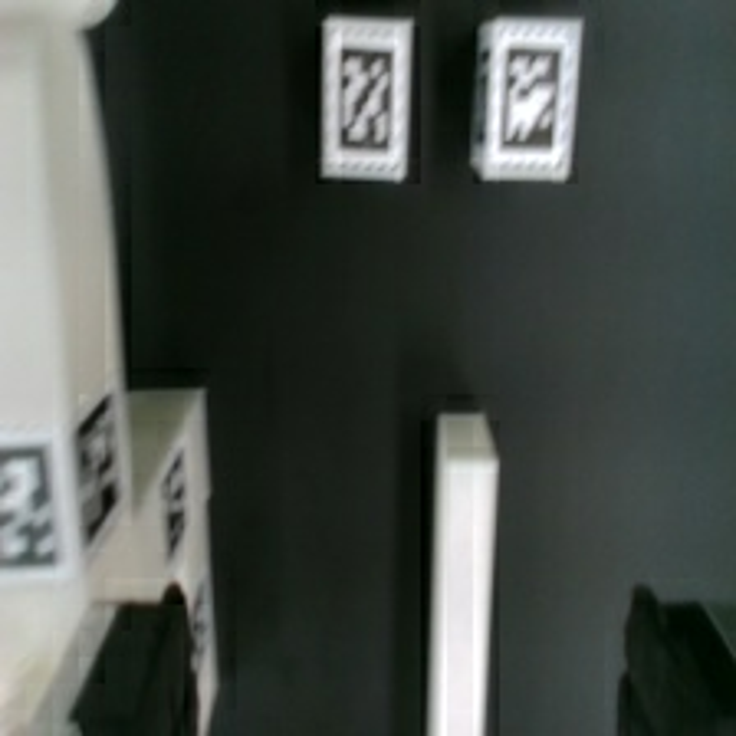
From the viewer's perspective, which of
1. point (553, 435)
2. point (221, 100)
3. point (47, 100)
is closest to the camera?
point (47, 100)

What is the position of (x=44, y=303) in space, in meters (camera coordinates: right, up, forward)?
(-0.084, 0.008, 0.132)

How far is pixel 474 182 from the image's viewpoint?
0.741 ft

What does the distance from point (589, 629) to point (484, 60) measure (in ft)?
0.555

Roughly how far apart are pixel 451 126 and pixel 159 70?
0.404ft

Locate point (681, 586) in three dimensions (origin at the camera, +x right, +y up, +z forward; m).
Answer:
(0.154, -0.063, 0.261)

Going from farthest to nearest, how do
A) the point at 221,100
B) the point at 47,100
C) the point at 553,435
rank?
the point at 553,435
the point at 221,100
the point at 47,100

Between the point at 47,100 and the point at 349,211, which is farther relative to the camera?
the point at 349,211

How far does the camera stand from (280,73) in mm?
217

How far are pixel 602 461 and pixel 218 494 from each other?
0.606 ft

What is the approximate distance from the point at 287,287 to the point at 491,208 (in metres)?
0.093

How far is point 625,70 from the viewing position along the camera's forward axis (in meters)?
0.218

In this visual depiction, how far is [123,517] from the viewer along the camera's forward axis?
16.8cm

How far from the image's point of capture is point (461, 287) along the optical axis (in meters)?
0.234

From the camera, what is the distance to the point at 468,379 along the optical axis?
241mm

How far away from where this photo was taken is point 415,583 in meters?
0.260

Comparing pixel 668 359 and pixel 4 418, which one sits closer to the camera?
pixel 4 418

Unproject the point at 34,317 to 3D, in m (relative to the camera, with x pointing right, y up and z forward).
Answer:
(-0.086, 0.006, 0.133)

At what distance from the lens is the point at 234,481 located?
0.818ft

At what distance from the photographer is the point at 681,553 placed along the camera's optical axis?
25.8cm

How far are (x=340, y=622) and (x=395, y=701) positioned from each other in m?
0.039

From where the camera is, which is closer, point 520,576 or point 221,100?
point 221,100

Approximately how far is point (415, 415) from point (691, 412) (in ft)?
0.426
